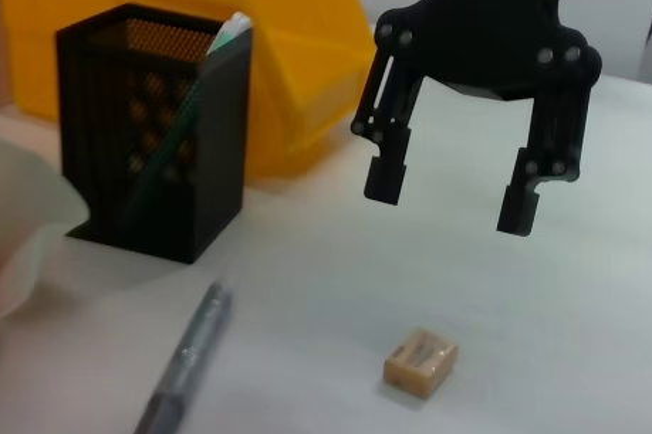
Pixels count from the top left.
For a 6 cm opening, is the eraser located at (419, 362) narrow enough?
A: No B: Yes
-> B
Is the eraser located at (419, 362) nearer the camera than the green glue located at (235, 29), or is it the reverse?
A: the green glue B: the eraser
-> B
